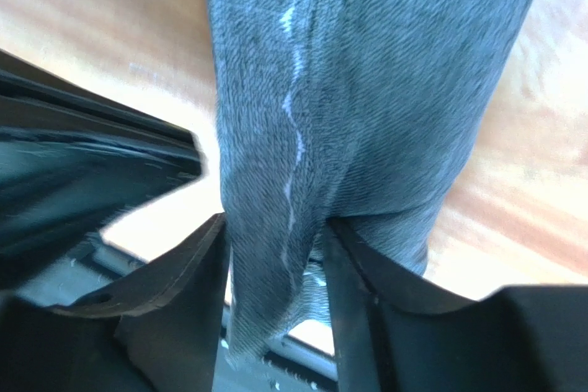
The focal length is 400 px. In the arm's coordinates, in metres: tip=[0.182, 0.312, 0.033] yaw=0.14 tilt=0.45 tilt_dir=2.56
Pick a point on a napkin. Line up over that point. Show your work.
Napkin: pixel (351, 76)
Where the gripper would land: (275, 222)
Error right in the image ≈ 0.025 m
Error up in the image ≈ 0.060 m
Image right, in the arm's axes = (cos(yaw), sin(yaw)) = (cos(0.14), sin(0.14)) = (0.990, 0.140)
Image up, in the arm's axes = (-sin(yaw), cos(yaw)) = (-0.140, 0.990)
Move = error right × image right + error up × image up = 0.025 × (0.990, 0.140) + 0.060 × (-0.140, 0.990) = (0.016, 0.063) m
Goal = tip + move = (0.182, 0.312) + (0.016, 0.063) = (0.198, 0.375) m
Length of the move = √(0.016² + 0.063²) = 0.065 m
Lined up before the move (within 0.02 m)? 0.065 ≥ 0.02, so no
